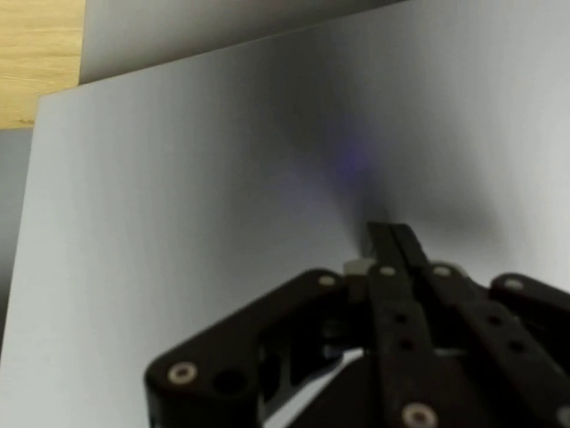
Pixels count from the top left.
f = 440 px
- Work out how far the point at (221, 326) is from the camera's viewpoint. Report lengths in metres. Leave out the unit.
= 0.10
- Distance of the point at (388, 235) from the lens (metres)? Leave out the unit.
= 0.16
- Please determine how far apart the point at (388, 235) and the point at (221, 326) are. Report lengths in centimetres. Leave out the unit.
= 8
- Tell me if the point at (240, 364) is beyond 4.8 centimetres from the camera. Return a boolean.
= true
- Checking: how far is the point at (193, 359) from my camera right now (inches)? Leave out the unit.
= 4
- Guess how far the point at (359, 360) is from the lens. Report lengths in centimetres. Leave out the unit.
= 9
